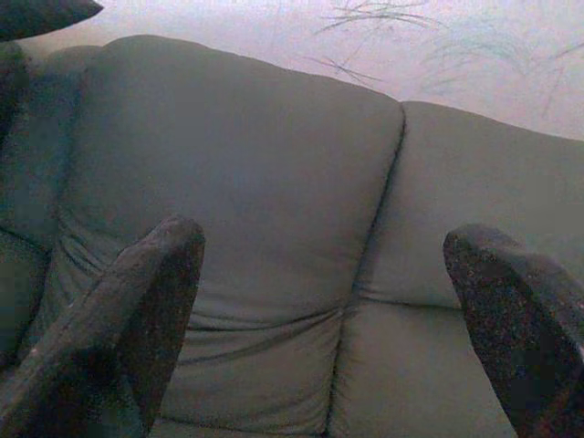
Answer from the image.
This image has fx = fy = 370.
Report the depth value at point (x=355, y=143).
56.6 centimeters.

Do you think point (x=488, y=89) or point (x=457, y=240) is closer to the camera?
Point (x=457, y=240).

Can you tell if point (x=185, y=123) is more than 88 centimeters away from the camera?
No.

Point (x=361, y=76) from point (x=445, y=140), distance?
28.3 centimeters.

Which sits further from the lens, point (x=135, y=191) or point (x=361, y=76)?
Point (x=361, y=76).

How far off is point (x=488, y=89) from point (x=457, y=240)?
85.4 centimeters.

